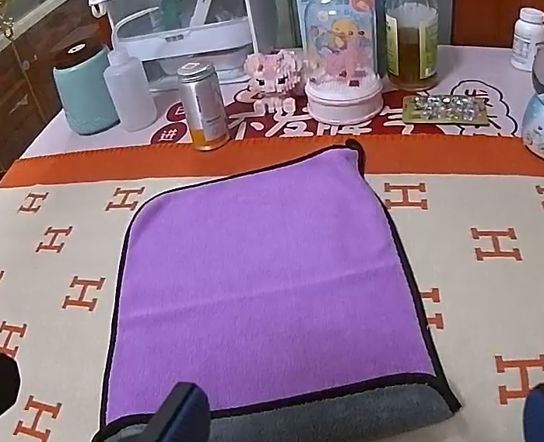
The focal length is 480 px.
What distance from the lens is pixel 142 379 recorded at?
0.40m

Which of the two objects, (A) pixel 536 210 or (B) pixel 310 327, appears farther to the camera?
(A) pixel 536 210

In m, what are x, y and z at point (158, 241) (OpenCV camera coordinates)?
(-0.126, 0.021, 0.515)

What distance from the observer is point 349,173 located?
1.702 ft

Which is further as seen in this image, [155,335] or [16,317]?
[16,317]

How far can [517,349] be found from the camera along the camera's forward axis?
34.6 centimetres

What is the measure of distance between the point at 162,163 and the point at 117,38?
0.26 meters

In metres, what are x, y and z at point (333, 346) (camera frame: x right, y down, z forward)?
(0.050, 0.104, 0.383)

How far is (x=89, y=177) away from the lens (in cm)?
65.0

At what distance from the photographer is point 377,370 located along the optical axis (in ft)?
1.18

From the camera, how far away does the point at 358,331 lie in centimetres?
38.9

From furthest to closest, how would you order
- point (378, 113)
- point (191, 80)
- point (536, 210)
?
point (378, 113) → point (191, 80) → point (536, 210)

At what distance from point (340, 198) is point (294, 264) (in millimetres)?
96

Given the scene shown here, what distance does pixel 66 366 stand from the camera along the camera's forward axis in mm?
425

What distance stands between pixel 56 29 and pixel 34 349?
2.659 feet

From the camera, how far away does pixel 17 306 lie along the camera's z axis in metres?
0.50

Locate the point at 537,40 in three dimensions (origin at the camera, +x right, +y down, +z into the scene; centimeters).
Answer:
(40.0, -29.5, 62.5)

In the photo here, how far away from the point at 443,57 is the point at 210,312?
1.896 ft

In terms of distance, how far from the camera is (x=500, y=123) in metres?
0.57

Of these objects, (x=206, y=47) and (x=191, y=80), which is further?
(x=206, y=47)

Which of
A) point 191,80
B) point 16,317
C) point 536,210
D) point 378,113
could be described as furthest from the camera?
point 378,113

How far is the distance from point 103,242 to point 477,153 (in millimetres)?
459

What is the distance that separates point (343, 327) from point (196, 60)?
53.5 cm
